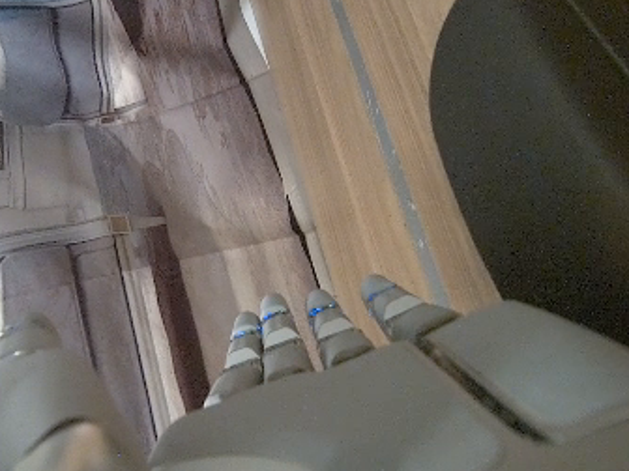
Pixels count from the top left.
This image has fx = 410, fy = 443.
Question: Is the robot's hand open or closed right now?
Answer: Open, with fingers extended

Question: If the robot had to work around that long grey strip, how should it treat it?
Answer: It should move gently over the strip and avoid catching or scraping its edges.

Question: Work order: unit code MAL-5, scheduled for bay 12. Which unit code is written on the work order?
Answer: MAL-5

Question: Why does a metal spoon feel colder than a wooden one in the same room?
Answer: Metal conducts heat away from your hand faster than wood does.

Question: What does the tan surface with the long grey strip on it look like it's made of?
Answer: It looks like wood or a wood-effect material, with a visible grain.

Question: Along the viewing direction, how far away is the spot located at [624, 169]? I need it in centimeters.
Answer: 11.4

